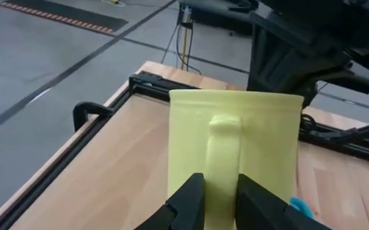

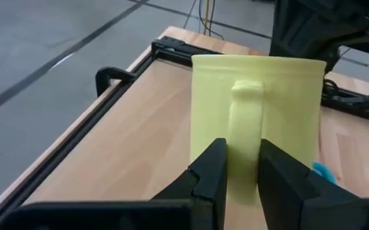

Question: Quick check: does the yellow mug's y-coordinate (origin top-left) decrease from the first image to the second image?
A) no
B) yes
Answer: B

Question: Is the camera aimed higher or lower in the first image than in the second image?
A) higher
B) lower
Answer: A

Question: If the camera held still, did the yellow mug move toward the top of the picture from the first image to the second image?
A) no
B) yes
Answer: B

